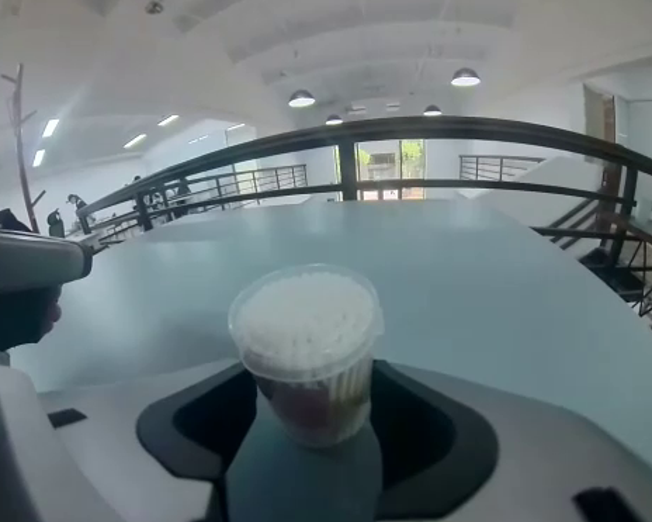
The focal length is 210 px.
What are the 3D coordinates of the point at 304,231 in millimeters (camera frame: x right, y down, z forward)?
(-48, -65, 459)

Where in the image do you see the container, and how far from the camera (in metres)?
(307, 352), 0.066 metres

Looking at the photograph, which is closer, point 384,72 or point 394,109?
point 384,72

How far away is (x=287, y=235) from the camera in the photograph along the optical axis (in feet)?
1.48

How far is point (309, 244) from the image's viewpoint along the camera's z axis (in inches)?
15.24

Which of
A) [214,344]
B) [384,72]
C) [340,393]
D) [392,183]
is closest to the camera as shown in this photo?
[340,393]

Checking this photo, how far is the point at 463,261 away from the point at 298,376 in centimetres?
28.9

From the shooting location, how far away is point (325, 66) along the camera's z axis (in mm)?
3897

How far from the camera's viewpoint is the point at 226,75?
3.34m

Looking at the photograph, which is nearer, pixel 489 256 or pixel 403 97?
pixel 489 256

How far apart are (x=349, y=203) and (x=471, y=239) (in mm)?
424

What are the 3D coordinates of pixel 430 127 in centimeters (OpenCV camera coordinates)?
(37.4, -46.9, 63.6)

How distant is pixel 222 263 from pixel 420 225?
0.39 m

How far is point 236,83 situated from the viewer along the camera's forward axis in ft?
11.95

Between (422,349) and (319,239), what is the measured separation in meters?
0.29

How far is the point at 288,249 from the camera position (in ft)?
1.23

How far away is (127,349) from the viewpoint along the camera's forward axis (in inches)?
6.44

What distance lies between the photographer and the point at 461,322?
6.69 inches
